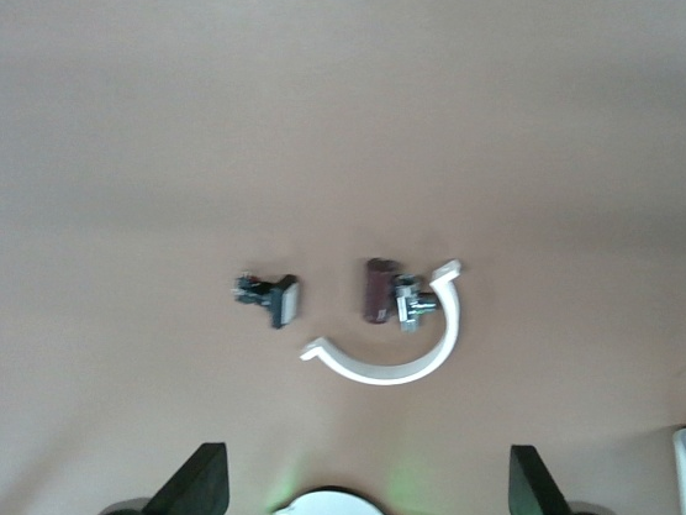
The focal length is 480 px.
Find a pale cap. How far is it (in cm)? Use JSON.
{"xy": [274, 297], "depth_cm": 47.7}
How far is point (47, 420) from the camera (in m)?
0.658
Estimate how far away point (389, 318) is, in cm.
51.1
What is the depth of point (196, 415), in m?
0.619
